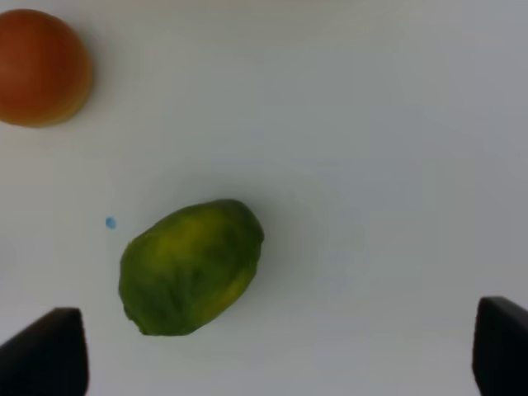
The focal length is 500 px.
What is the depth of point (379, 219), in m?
0.317
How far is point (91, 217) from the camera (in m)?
0.314
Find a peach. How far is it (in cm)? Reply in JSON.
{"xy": [40, 68], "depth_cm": 27.7}
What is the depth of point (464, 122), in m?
0.327
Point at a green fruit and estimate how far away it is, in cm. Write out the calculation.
Pixel: (191, 266)
Edges: (125, 314), (257, 219)
Size in the image = √((257 - 125)² + (314 - 219)²) = 163 px
True size ≈ 8.8 cm
Distance = focal length · true size / size in the image = 500 · 8.8 / 163 = 27.0 cm
